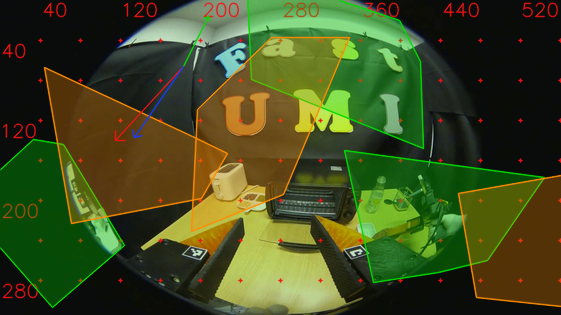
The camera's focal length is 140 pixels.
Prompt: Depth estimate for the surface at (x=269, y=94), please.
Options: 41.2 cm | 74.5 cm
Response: 74.5 cm

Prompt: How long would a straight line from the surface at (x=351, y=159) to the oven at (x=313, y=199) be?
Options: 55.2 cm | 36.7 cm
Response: 36.7 cm

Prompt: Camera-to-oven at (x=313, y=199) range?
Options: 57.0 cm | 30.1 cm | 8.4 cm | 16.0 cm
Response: 57.0 cm

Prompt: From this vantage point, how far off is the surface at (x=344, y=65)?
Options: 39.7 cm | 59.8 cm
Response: 59.8 cm

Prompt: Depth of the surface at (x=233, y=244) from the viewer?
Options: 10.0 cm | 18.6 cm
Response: 10.0 cm

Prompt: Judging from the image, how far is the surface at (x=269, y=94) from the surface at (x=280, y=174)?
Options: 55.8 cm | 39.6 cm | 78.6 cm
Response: 55.8 cm

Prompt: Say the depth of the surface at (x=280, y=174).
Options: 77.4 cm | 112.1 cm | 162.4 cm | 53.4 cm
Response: 53.4 cm

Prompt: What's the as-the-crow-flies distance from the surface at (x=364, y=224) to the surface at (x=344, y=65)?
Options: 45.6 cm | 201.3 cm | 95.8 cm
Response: 95.8 cm

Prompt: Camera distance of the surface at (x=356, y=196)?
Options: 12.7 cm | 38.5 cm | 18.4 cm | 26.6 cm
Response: 38.5 cm

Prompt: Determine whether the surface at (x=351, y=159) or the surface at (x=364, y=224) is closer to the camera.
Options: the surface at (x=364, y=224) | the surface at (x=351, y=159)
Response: the surface at (x=364, y=224)

